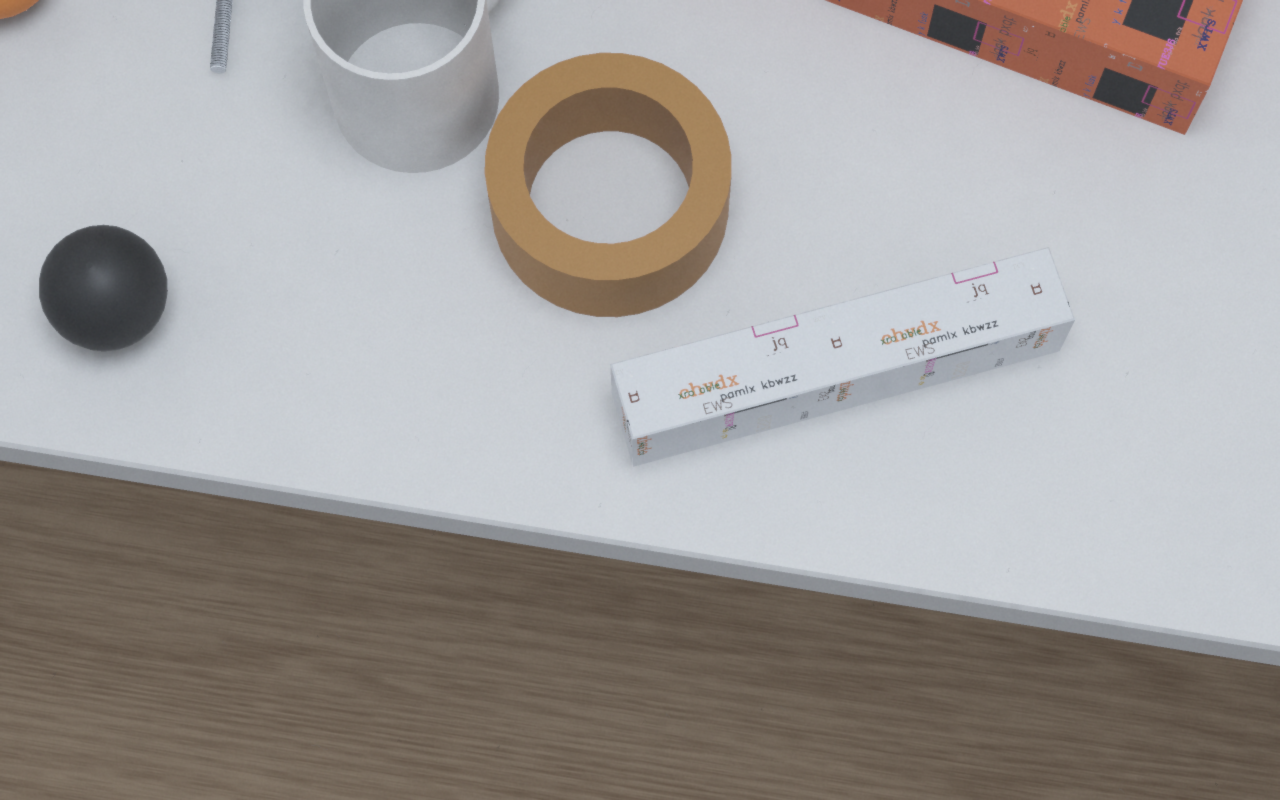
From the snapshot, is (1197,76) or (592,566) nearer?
(1197,76)

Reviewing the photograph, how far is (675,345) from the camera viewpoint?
3.568ft

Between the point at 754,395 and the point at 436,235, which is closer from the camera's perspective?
the point at 754,395

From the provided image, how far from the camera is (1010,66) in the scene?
1.12 meters

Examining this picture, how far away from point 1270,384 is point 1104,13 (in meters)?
0.18

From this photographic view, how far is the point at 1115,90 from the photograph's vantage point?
1105 millimetres

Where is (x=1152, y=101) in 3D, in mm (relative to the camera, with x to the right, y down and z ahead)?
(238, -138, 1101)

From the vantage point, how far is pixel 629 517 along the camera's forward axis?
1.06 metres

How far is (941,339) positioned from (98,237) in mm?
374

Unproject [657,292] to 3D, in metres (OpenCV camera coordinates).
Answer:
(0.008, -0.049, 1.074)

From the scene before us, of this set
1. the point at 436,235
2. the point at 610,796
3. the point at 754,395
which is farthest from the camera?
the point at 610,796

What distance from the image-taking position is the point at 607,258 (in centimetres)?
104.9

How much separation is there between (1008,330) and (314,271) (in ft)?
1.05

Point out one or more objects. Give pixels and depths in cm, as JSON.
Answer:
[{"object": "ball", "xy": [103, 288], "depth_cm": 104.0}]

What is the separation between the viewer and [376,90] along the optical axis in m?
1.03

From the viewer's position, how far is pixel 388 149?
1091 millimetres

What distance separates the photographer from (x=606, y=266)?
3.439 ft

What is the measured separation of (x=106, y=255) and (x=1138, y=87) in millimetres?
474
